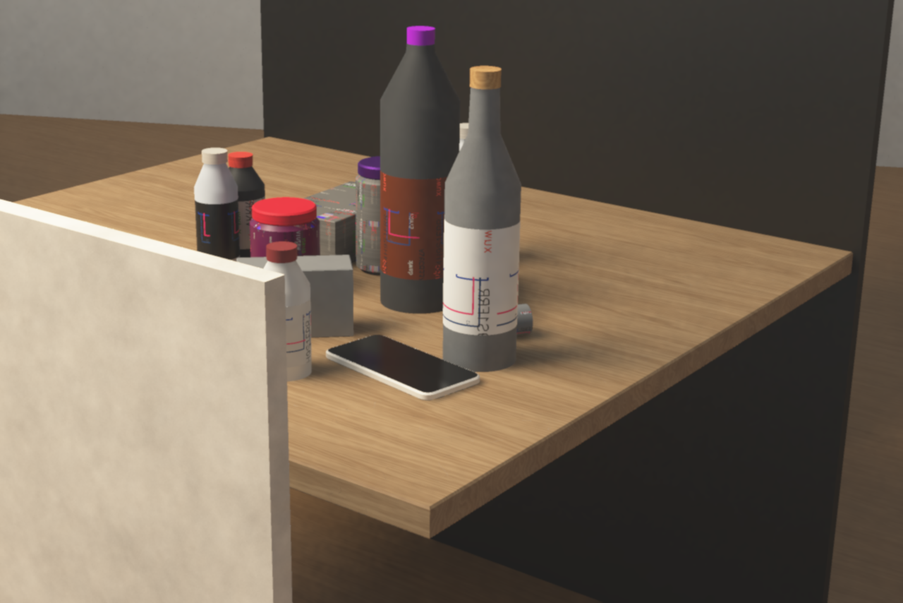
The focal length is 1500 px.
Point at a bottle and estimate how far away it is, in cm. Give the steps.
Position in the image: (415, 176)
Edges: (420, 26), (420, 313)
Size in the image = 313 - 26 = 287 px
Real size: about 31.6 cm
Distance from the camera = focal length * real size / size in the image = 1500 * 31.6 / 287 = 165.2 cm
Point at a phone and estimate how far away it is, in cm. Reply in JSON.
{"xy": [403, 367], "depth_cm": 150.6}
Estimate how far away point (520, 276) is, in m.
1.812
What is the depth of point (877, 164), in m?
4.983
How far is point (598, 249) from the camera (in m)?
1.920
